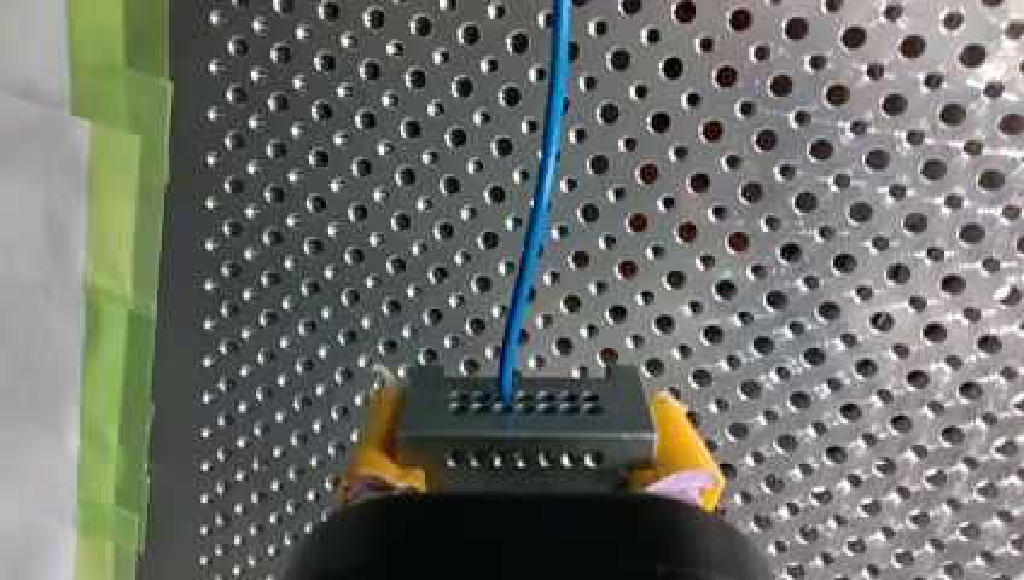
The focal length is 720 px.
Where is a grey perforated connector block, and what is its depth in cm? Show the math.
Location: (559, 441)
Endpoints: (399, 428), (653, 428)
Size in pixels = 653 - 399 = 254 px
Real size ≈ 4.0 cm
Distance from the camera = focal length · real size / size in pixels = 720 · 4.0 / 254 = 11.3 cm
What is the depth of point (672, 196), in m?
0.290
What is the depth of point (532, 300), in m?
0.317
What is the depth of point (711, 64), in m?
0.272
